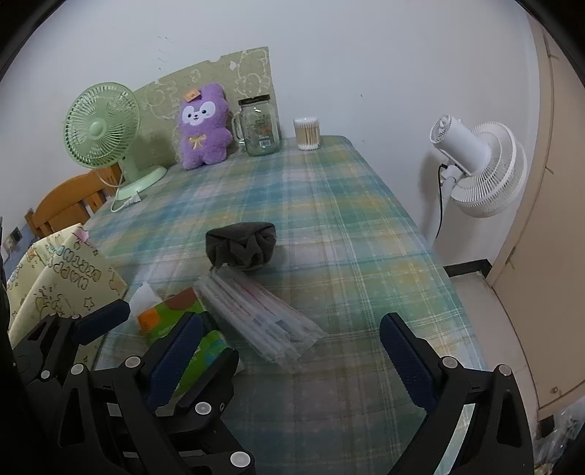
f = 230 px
**Question:** Which image half, left or right, should the arm drop a lid in so it is on the other side from the purple plush?
**Answer:** Right.

**Question:** If the grey scrunched cloth at pixel (x=244, y=246) and the purple plush were moved into a crowded drawer, which would need the smaller clear patch, the grey scrunched cloth at pixel (x=244, y=246) or the purple plush?
**Answer:** The grey scrunched cloth.

**Question:** For a product photo, which of the grey scrunched cloth at pixel (x=244, y=246) or the purple plush would need the bigger light tent?
**Answer:** The purple plush.

